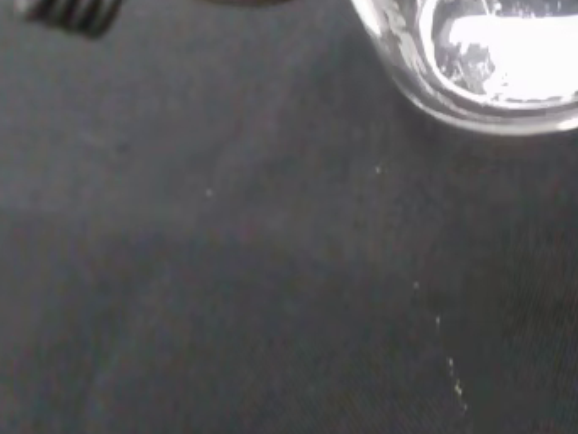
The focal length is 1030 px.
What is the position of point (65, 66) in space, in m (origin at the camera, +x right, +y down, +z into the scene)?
(-0.054, -0.036, 0.251)

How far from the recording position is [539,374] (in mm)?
159

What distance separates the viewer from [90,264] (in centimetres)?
21.1

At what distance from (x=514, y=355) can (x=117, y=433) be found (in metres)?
0.072

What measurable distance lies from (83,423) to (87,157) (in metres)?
0.065

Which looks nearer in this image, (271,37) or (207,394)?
(207,394)

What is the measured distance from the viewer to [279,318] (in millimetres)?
185

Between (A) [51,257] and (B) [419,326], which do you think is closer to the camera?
(B) [419,326]

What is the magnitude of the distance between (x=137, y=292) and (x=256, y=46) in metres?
0.063

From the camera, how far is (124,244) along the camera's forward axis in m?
0.210

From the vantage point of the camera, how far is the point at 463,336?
0.550 ft

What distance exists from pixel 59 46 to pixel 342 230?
0.341 feet

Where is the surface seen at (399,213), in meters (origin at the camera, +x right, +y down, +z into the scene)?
(0.020, -0.001, 0.187)

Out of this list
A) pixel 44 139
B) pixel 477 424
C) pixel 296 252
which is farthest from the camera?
pixel 44 139

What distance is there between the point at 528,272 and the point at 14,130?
132mm

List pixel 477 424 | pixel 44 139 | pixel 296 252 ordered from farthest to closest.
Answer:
pixel 44 139
pixel 296 252
pixel 477 424

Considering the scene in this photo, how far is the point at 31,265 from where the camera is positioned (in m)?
0.218

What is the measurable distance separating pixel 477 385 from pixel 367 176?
0.050 meters

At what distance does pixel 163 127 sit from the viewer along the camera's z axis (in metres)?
0.225

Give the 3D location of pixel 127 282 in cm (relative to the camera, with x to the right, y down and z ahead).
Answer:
(-3.1, 1.3, 20.4)

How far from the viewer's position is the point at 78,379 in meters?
0.196

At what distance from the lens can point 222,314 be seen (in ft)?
0.624

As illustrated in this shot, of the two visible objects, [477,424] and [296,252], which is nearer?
[477,424]
